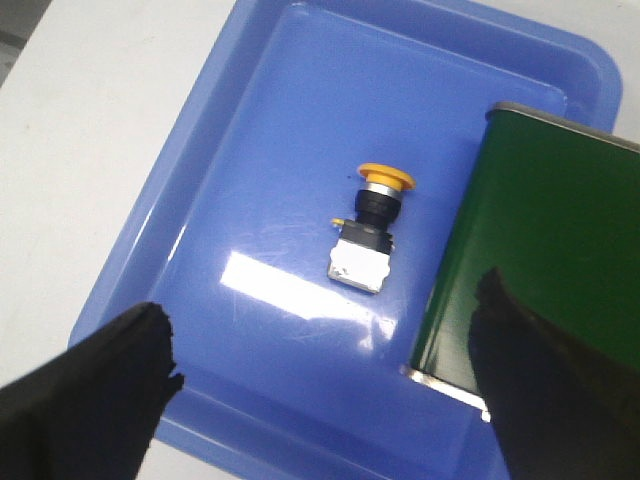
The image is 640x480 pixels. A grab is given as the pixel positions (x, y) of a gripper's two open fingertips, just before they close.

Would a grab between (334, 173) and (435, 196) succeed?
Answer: Yes

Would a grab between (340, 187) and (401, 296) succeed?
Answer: Yes

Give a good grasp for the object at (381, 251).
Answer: [[319, 218], [407, 247]]

